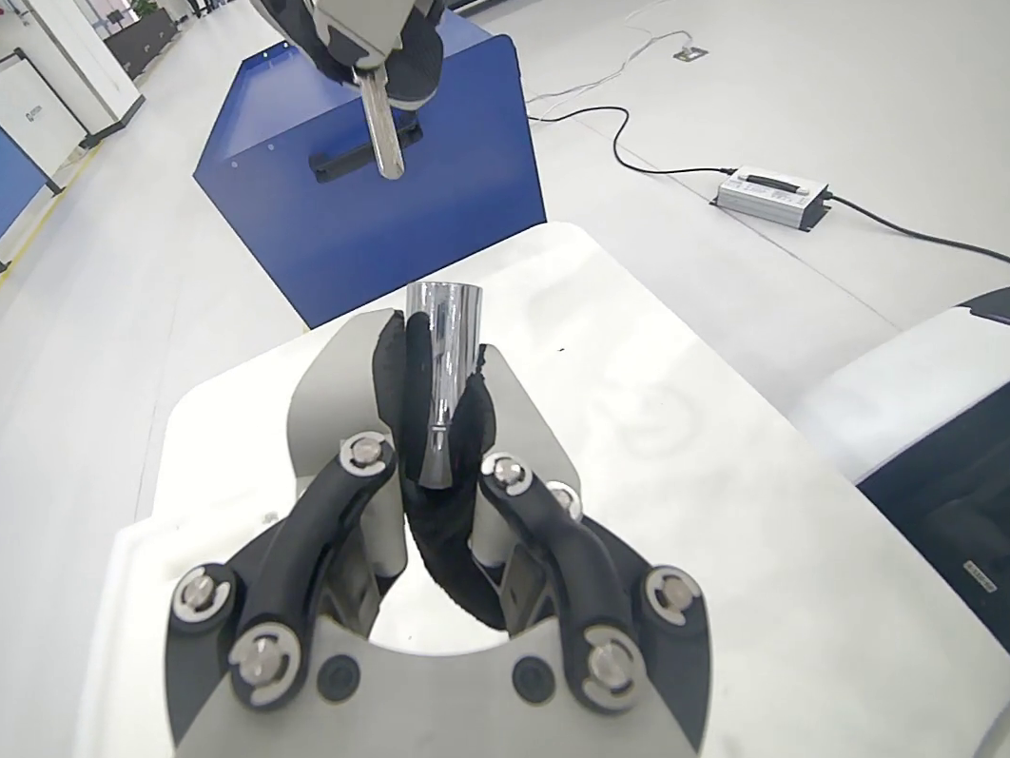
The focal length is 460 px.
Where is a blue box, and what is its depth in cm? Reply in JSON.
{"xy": [339, 243], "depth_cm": 62.5}
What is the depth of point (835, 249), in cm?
117.1
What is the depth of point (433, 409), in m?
0.108
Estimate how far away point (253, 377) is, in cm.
60.3
